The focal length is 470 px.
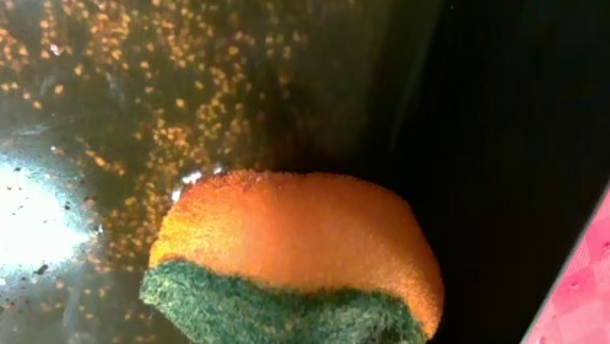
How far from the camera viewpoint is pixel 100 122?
8.0 cm

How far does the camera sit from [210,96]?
83mm

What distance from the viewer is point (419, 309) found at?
2.96 inches

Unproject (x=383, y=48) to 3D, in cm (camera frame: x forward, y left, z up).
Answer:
(8.6, -1.4, 2.2)

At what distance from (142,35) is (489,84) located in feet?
0.184

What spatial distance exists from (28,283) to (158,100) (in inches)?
1.80

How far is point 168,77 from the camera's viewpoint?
3.15 inches

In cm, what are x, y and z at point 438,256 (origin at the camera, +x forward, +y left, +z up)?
(8.2, -2.3, -1.5)

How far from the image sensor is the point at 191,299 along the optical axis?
0.072 metres

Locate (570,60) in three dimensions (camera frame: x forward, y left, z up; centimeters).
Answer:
(6.4, -3.5, 1.5)

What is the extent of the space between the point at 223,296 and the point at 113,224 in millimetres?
32

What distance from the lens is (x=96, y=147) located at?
82 mm

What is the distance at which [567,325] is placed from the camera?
0.129m

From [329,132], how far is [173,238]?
3.5 centimetres

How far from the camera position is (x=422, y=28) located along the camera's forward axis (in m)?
0.086

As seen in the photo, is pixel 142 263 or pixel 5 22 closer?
pixel 5 22

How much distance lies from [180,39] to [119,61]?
0.011 m

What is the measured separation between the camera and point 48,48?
74 millimetres

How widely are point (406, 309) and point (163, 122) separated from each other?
5.2 cm

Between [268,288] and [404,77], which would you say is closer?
[268,288]
